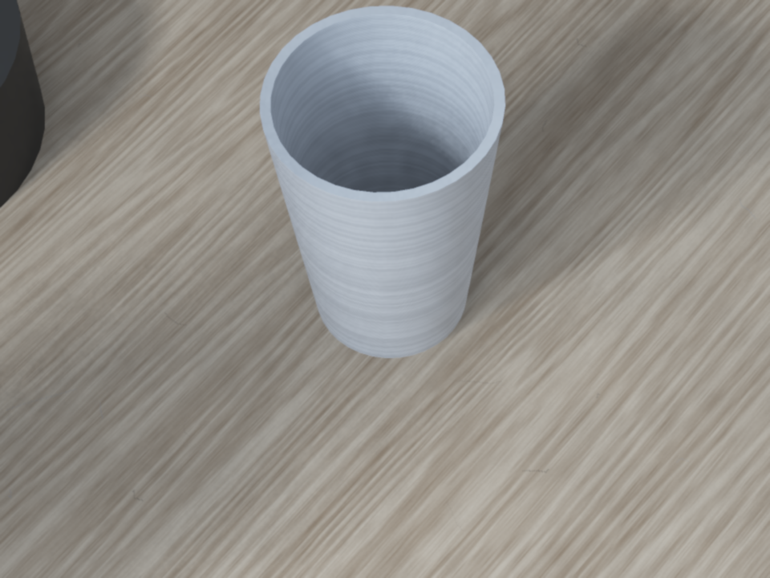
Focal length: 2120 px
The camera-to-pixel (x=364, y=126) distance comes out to 63.9 cm.
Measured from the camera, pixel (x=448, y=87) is 61.7 cm away.
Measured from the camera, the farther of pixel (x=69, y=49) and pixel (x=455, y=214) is pixel (x=69, y=49).
